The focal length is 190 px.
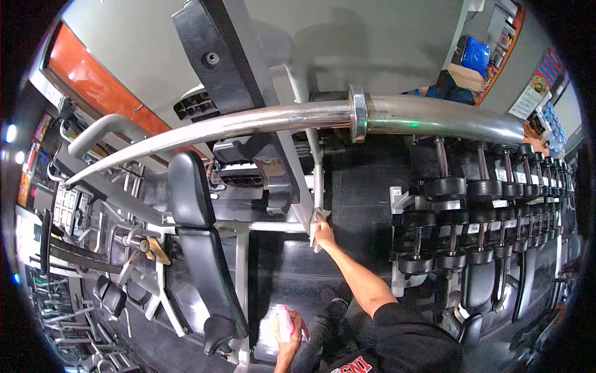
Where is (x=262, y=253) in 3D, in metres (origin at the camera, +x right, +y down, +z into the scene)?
(-0.260, 0.463, 1.344)

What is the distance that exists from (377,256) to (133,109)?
1.938m

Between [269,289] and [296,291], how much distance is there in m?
0.201

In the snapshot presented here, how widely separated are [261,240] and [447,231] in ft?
3.982

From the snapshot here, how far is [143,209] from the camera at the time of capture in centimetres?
165.9

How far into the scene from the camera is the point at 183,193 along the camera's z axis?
79.6 cm

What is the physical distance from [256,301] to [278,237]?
1.773ft

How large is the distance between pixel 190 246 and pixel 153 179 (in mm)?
1622

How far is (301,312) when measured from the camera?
121.5 cm

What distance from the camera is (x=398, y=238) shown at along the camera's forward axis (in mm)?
761

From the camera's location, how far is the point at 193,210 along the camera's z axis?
806 millimetres

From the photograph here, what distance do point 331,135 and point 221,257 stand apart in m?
1.013

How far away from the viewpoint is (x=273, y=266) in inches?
52.19

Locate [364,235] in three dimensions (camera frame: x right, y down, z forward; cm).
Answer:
(46.2, 31.0, 124.2)

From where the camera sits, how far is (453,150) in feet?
1.727

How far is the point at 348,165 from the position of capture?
56.66 inches

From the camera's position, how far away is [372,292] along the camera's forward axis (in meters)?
0.386

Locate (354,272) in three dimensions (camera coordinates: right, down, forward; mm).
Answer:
(151, 215, 455)
